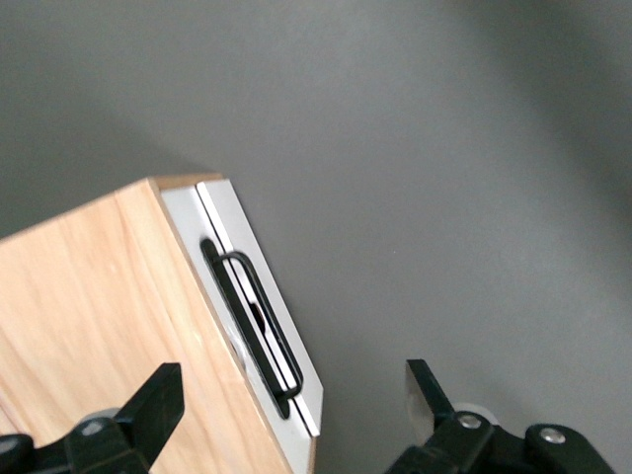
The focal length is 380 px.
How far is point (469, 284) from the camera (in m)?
0.530
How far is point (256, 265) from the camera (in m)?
0.480
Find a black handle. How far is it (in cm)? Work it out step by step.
Pixel: (215, 261)
Edges: (225, 254), (294, 396)
Apparent size = √((294 − 225)² + (396 − 254)²) = 158 px
Actual size ≈ 16.7 cm
Depth = focal length × actual size ÷ apparent size = 380 × 16.7 ÷ 158 = 40.2 cm
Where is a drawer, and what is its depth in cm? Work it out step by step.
Pixel: (207, 214)
Edges: (194, 185), (311, 441)
Apparent size = √((311 − 194)² + (441 − 185)²) = 281 px
Actual size ≈ 32.7 cm
Depth = focal length × actual size ÷ apparent size = 380 × 32.7 ÷ 281 = 44.2 cm
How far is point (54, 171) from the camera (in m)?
0.523
